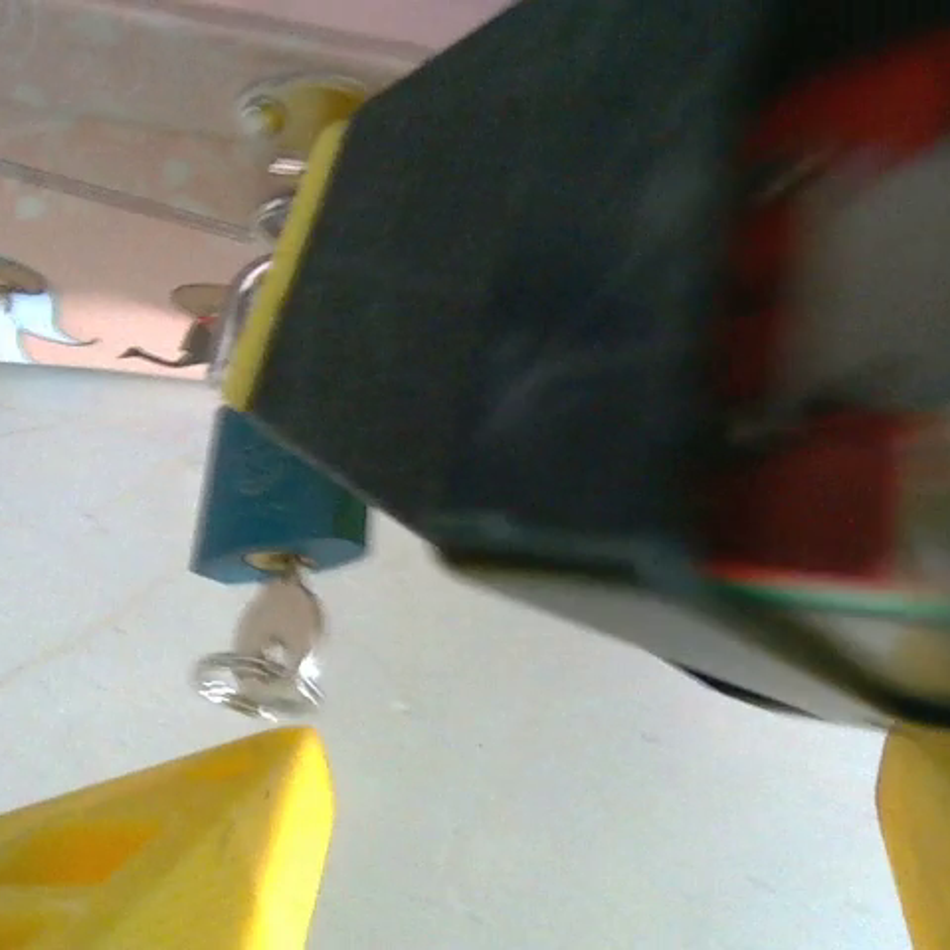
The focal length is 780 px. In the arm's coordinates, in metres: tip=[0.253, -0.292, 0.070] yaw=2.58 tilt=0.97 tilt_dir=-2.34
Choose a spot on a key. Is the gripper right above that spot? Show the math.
Key: pixel (266, 664)
Where the gripper would land: (511, 805)
Gap right in the picture ≈ -0.040 m
Gap up in the picture ≈ 0.011 m
Picture right, in the arm's axes = (cos(yaw), sin(yaw)) = (cos(2.58), sin(2.58)) = (-0.846, 0.533)
Picture up, in the arm's axes = (-sin(yaw), cos(yaw)) = (-0.533, -0.846)
Move = gap right × picture right + gap up × picture up = -0.040 × (-0.846, 0.533) + 0.011 × (-0.533, -0.846) = (0.028, -0.031) m
New position = tip + move = (0.253, -0.292) + (0.028, -0.031) = (0.281, -0.323) m
Distance to move = √(0.028² + (-0.031)²) = 0.042 m
Lined up (within 0.02 m)? 0.042 ≥ 0.02, so no
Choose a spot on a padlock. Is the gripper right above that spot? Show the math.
Padlock: pixel (276, 495)
Where the gripper would land: (511, 805)
Gap right in the picture ≈ -0.041 m
Gap up in the picture ≈ 0.030 m
Picture right, in the arm's axes = (cos(yaw), sin(yaw)) = (cos(2.58), sin(2.58)) = (-0.846, 0.533)
Picture up, in the arm's axes = (-sin(yaw), cos(yaw)) = (-0.533, -0.846)
Move = gap right × picture right + gap up × picture up = -0.041 × (-0.846, 0.533) + 0.030 × (-0.533, -0.846) = (0.019, -0.047) m
New position = tip + move = (0.253, -0.292) + (0.019, -0.047) = (0.272, -0.339) m
Distance to move = √(0.019² + (-0.047)²) = 0.051 m
Lined up (within 0.02 m)? 0.051 ≥ 0.02, so no
